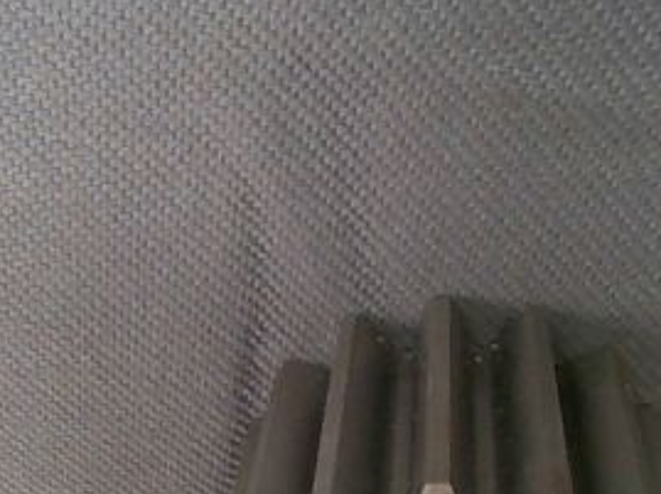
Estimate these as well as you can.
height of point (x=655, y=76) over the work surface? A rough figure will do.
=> 0 centimeters.
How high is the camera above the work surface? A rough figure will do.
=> 8 centimeters.
